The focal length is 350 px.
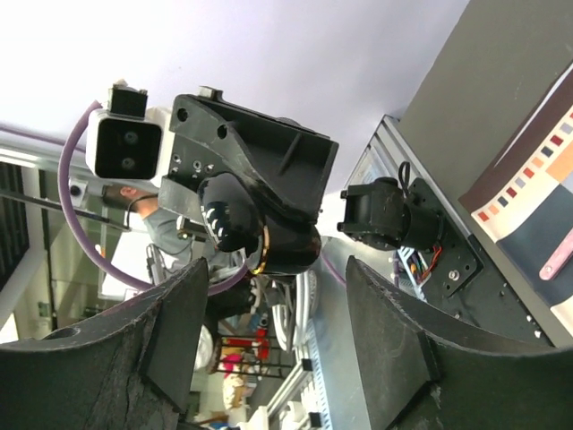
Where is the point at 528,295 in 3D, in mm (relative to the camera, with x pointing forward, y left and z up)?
(371, -259, -83)

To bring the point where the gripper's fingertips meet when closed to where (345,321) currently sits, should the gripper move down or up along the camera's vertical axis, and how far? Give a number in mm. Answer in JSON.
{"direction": "down", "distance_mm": 192}

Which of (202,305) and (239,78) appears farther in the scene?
(239,78)

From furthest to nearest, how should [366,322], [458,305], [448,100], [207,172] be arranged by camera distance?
[448,100] → [458,305] → [207,172] → [366,322]

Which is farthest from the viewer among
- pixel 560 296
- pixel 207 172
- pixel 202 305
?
pixel 560 296

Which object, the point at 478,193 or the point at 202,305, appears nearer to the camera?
the point at 202,305

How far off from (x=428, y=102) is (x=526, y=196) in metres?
0.275

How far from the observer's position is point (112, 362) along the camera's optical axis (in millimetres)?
63

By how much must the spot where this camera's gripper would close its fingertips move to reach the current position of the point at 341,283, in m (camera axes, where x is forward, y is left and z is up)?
(0.610, -0.123, -0.122)

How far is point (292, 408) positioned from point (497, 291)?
0.607 metres

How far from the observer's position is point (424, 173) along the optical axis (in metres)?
0.572

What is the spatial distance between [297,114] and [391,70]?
0.648 ft

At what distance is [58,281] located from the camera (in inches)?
172.38

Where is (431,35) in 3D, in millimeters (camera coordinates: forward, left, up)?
(630, -262, 331)

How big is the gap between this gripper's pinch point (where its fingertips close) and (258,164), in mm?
50

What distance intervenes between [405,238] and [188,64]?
47.8cm

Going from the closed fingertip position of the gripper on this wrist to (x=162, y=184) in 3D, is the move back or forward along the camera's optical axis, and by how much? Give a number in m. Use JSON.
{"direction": "forward", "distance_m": 0.079}

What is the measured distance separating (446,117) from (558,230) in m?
0.265

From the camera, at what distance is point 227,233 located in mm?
129

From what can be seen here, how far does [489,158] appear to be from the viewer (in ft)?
1.499

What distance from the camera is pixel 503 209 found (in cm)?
41.7

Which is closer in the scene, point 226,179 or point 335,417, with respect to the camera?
point 226,179

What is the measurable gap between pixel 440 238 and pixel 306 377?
1.646ft

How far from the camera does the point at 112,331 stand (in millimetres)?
73

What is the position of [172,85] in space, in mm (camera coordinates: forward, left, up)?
(648, 212, 246)

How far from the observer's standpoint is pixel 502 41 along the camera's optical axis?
0.472m

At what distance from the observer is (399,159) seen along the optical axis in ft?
2.132
